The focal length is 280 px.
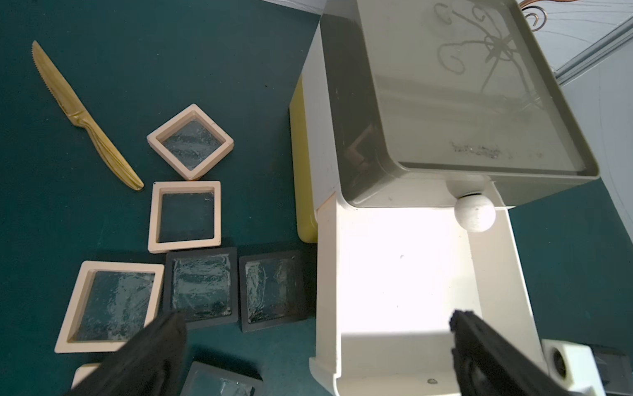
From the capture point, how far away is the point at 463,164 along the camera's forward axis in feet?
0.60

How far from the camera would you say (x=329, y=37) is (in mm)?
259

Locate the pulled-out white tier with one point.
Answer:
(398,275)

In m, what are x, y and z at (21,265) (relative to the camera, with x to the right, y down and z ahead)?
(-0.272, 0.058, 0.264)

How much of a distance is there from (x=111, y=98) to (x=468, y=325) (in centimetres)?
41.3

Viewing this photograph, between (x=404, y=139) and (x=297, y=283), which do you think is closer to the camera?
(x=404, y=139)

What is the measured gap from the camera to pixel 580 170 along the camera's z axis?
0.22 metres

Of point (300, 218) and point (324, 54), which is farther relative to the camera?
point (300, 218)

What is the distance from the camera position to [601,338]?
0.44 meters

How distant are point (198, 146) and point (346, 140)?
8.40 inches

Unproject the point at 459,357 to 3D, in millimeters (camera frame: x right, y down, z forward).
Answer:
(48, 50, 97)

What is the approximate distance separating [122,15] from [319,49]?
0.992 ft

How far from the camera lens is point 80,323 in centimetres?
26.3

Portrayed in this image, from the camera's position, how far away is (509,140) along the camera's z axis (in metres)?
0.21

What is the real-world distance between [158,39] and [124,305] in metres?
0.32

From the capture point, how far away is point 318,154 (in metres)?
0.28

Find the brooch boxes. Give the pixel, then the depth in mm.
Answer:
[184,211], 319 mm

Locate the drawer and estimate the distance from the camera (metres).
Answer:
[453, 72], 0.212 metres

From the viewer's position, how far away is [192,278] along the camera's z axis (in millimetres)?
294

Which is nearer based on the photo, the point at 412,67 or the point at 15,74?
the point at 412,67

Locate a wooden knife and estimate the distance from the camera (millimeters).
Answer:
[83,115], 313 millimeters
